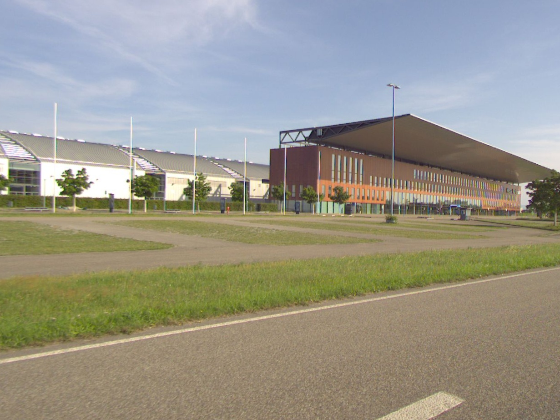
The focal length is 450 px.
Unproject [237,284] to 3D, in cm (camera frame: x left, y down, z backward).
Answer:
(87, 150, -961)

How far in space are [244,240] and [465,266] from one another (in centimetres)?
1877

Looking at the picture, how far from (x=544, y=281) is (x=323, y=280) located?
5.42 m

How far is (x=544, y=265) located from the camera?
1339 centimetres

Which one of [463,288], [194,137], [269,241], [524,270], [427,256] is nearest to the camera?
[463,288]

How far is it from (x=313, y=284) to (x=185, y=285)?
2685 mm

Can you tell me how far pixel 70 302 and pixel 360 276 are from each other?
222 inches

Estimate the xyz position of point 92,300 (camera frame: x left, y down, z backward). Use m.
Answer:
(3.10, 1.46, -7.93)

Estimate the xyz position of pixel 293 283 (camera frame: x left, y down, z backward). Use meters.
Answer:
(-0.30, 1.51, -9.60)

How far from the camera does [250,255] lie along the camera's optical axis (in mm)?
21733

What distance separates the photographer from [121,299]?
310 inches

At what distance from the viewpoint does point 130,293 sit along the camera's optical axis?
7961 millimetres

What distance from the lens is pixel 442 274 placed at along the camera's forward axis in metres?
10.7

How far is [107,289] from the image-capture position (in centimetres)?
855

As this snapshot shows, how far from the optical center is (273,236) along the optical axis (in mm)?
32925

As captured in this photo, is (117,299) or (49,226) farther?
(49,226)

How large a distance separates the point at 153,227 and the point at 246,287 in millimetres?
29741

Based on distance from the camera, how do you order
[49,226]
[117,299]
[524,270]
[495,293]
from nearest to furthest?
[117,299]
[495,293]
[524,270]
[49,226]

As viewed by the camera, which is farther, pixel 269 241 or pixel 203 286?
pixel 269 241

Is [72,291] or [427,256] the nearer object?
[72,291]

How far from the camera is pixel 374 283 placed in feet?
29.9

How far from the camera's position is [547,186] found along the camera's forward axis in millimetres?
67308

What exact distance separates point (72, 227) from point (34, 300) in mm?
28927
